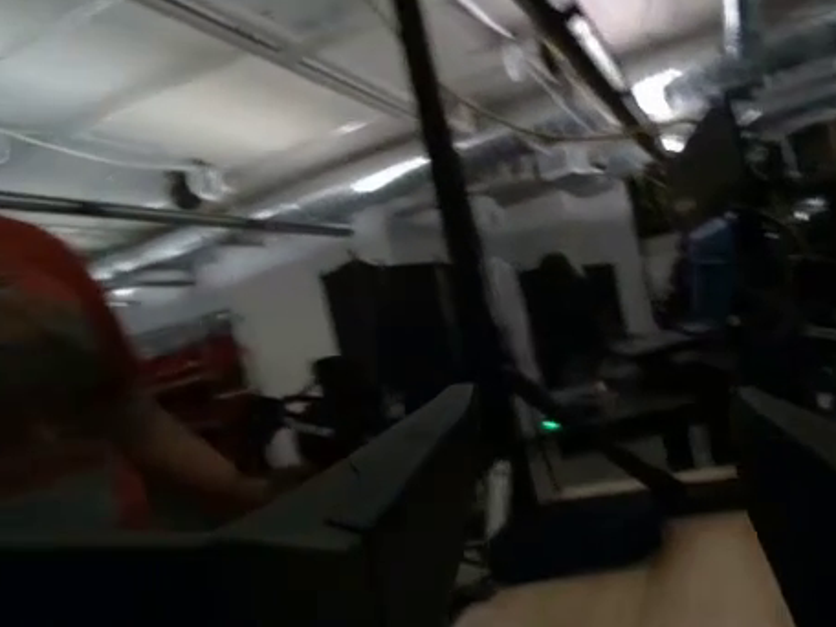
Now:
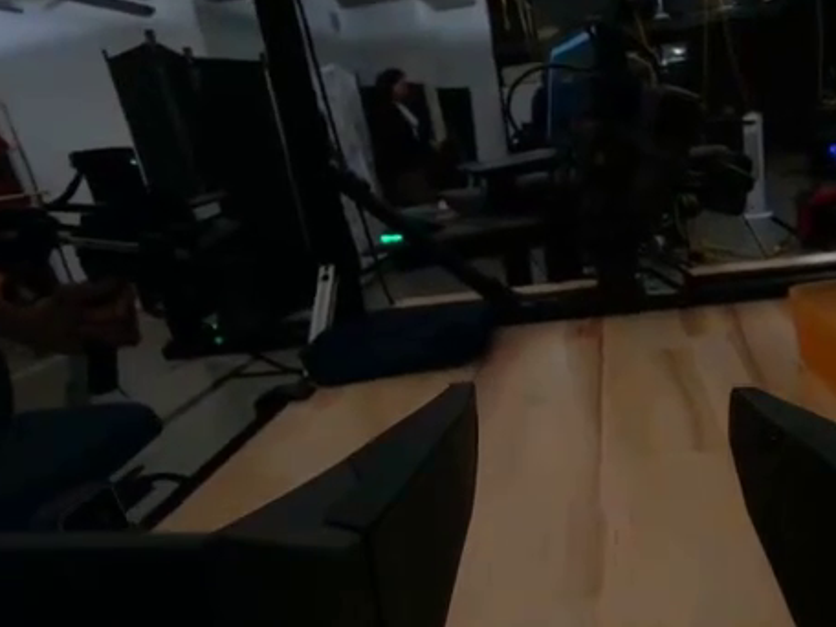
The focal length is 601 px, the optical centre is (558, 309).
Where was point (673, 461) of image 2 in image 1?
out of view
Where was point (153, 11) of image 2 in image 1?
[353, 232]
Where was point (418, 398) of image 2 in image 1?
[594, 600]
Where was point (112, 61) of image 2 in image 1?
[325, 278]
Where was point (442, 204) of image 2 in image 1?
[601, 385]
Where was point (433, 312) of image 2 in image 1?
[602, 505]
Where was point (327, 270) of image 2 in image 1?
[503, 465]
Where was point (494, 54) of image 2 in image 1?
[634, 229]
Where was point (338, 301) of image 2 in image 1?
[513, 494]
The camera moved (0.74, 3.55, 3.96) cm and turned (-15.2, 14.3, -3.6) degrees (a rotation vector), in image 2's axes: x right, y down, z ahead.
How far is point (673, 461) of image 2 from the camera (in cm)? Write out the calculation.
In image 1: out of view, so can't triangulate
Estimated depth ≈ 44.0 cm
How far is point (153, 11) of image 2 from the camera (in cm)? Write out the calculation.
In image 1: (353, 232)
Lens distortion: small
With the camera's turn undone = (353, 232) rotated by (15.2, -14.3, 3.6) degrees = (150, 14)
Shift in x = 150 - 153 = -3 px, too small to triangulate
Estimated depth ≈ 448.6 cm
